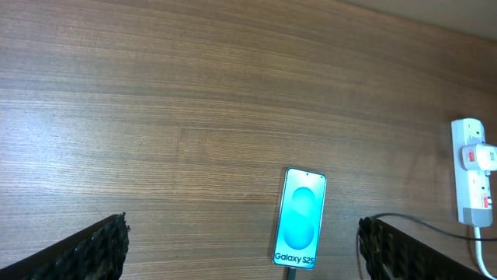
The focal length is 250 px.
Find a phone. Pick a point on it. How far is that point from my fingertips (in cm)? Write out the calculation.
Where the fingertips would meet: pixel (246, 229), depth ~ 9.5 cm
Phone: pixel (304, 187), depth ~ 40.1 cm
Ahead = object depth - fingertip depth = 40.1 - 9.5 = 30.6 cm
Right of the fingertips ~ 9.0 cm
Down from the fingertips ~ 4.1 cm
Total distance = sqrt(ahead**2 + right**2 + down**2) = sqrt(30.6**2 + 9.0**2 + 4.1**2) = 32.2 cm
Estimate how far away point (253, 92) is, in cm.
41.4
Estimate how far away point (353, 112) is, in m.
0.459
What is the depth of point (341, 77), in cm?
46.5
